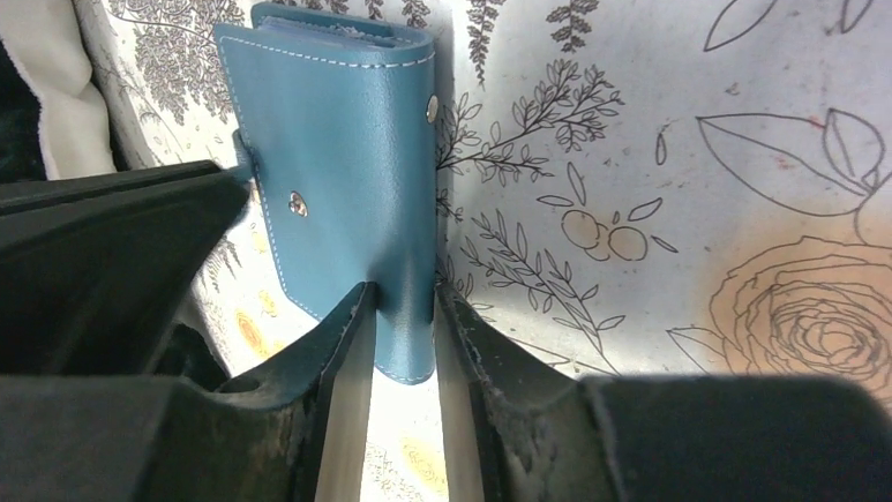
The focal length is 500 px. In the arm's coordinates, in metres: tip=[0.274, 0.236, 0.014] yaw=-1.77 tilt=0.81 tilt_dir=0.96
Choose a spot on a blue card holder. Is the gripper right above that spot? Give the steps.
Blue card holder: at (329, 74)
Going straight down, the gripper lands at: (404, 292)
Gap right in the picture: about -0.015 m
Gap up in the picture: about 0.063 m
Picture right, in the arm's axes = (cos(yaw), sin(yaw)) = (cos(-1.77), sin(-1.77)) = (-0.198, -0.980)
Picture up, in the arm's axes = (-sin(yaw), cos(yaw)) = (0.980, -0.198)
Move = gap right * picture right + gap up * picture up = -0.015 * (-0.198, -0.980) + 0.063 * (0.980, -0.198) = (0.065, 0.002) m
New position = tip + move = (0.274, 0.236) + (0.065, 0.002) = (0.339, 0.238) m
Length of the move = sqrt(0.065^2 + 0.002^2) = 0.065 m
Lined up (within 0.02 m)? 0.065 >= 0.02, so no
